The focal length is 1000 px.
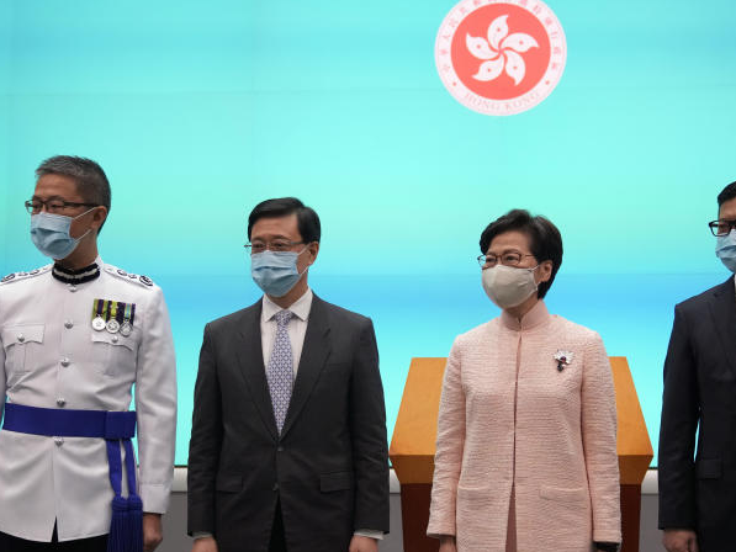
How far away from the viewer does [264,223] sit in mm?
2803

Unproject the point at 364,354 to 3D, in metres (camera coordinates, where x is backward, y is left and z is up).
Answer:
(-2.77, 0.01, -0.22)

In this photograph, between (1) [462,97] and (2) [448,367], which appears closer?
(2) [448,367]

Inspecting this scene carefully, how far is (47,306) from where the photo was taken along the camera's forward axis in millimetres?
2764

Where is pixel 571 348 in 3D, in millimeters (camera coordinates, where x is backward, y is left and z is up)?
(-2548, -522, -185)

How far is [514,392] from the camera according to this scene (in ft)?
8.29

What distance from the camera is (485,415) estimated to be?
8.30 ft

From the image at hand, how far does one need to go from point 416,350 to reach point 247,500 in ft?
9.09

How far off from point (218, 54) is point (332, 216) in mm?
1080

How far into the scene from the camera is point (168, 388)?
9.14 feet

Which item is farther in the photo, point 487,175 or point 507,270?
point 487,175

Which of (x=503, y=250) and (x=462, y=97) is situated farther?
(x=462, y=97)

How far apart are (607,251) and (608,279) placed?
0.14m

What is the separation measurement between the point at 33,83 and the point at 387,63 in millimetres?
1941

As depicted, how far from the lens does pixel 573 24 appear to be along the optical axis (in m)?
5.32

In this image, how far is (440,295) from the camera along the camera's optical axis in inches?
210

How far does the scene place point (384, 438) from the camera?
273cm

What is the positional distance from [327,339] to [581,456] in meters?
0.75

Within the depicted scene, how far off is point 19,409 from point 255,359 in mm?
642

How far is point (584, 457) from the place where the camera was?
2.53 meters

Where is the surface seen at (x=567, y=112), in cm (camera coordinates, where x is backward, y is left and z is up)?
(-532, -106, 87)
